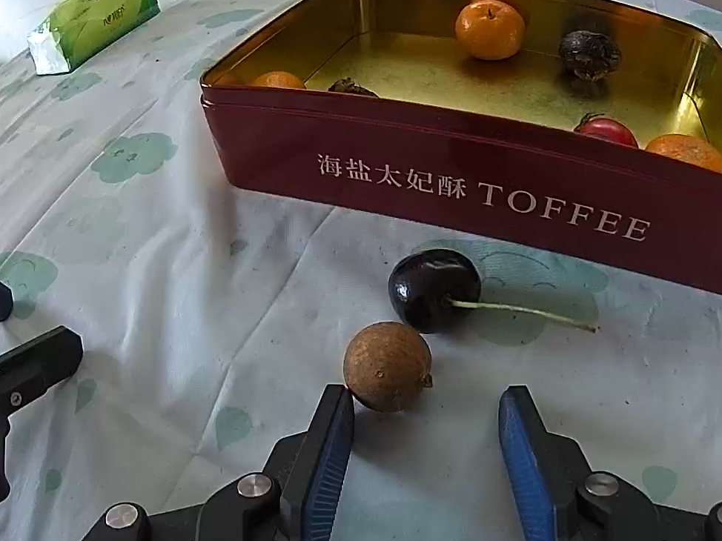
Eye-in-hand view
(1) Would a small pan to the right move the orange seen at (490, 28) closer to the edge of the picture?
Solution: No
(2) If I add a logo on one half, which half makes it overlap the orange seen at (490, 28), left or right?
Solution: Right
